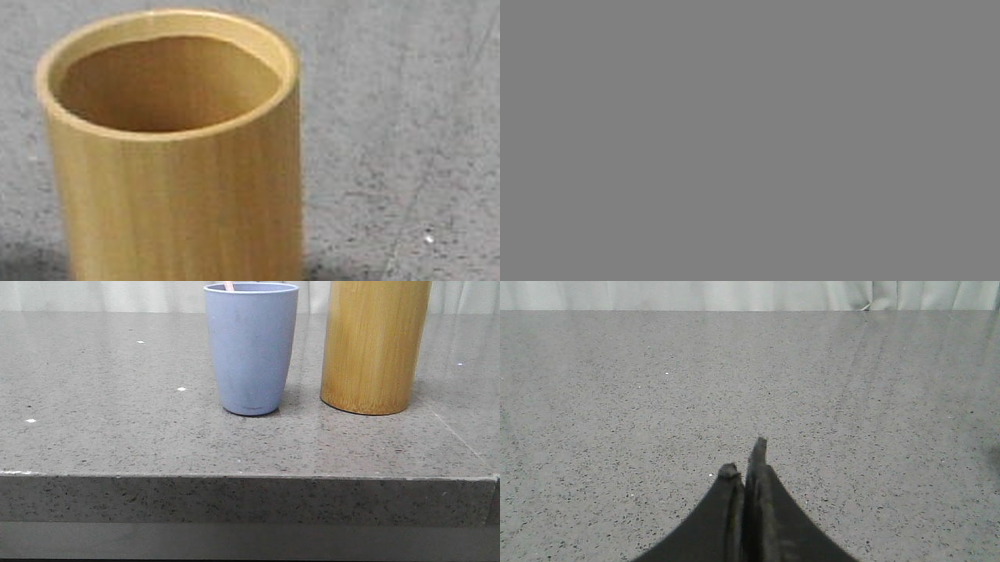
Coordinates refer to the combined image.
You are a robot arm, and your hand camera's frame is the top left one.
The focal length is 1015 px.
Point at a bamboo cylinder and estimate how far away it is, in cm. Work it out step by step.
Pixel: (176, 230)
Opposite edges: (68, 248), (301, 203)
Apparent span = sqrt((301 - 68)^2 + (248 - 203)^2) = 237 px
Physical span ≈ 7.7 cm
Depth = focal length * physical span / apparent span = 1015 * 7.7 / 237 = 33.0 cm
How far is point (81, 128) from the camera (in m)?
0.29
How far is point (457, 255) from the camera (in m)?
0.45
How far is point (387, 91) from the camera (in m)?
0.56
